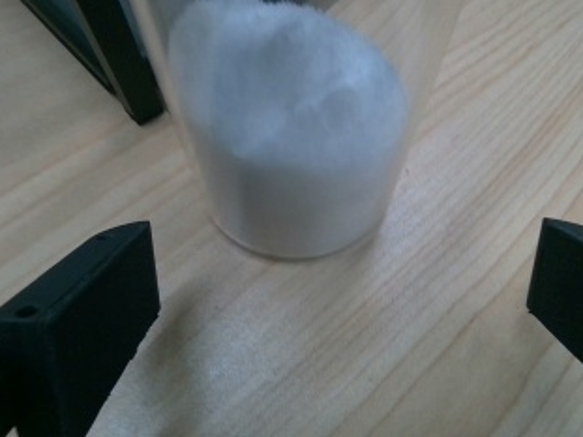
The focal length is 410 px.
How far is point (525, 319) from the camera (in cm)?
13.2
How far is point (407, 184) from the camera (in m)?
0.157
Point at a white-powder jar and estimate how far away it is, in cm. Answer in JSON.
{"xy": [295, 145], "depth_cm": 9.4}
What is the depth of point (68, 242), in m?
0.145
